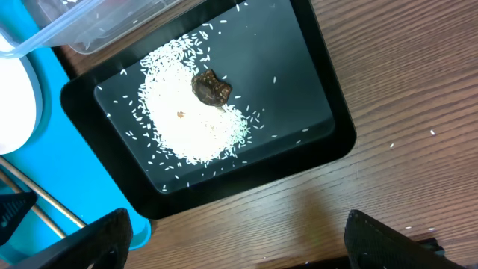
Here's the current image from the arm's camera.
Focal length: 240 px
### how far left right up down to get on the black tray at pixel (266,47)
2.9 cm right, 4.8 cm up

### What's the remaining forward stroke to the black tray at pixel (266,47)?
19.2 cm

